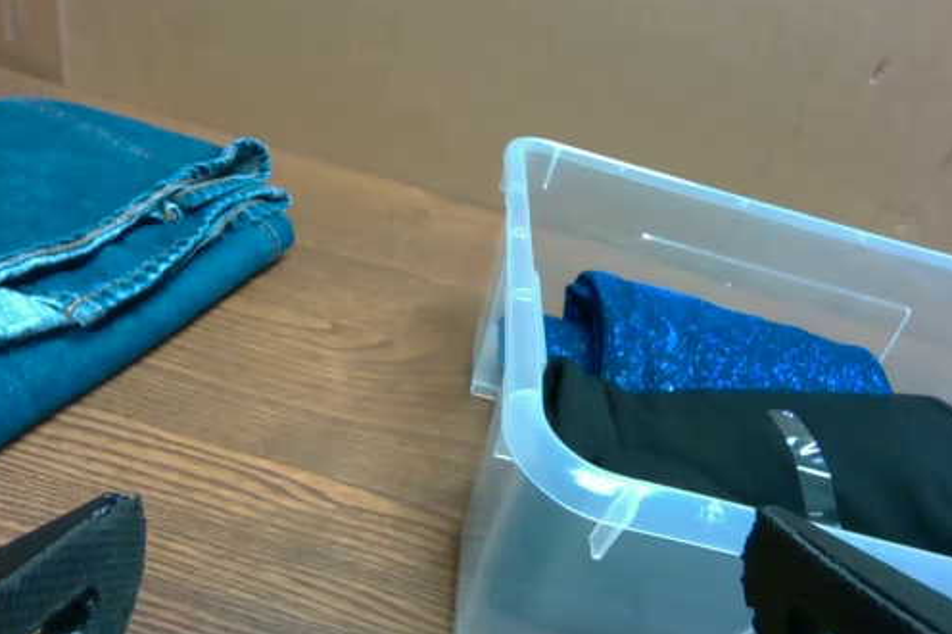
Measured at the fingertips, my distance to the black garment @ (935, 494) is 27cm.
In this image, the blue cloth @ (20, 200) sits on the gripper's left.
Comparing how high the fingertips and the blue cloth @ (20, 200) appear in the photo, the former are lower.
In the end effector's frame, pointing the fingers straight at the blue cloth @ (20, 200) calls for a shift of 25cm to the left and 3cm down.
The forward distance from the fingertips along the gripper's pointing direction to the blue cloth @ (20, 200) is 28cm.
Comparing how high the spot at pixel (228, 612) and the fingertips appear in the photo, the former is lower.
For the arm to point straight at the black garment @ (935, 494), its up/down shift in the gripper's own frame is 11cm down.
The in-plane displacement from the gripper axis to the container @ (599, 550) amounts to 4cm to the right and 6cm down.
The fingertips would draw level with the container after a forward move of 5cm.
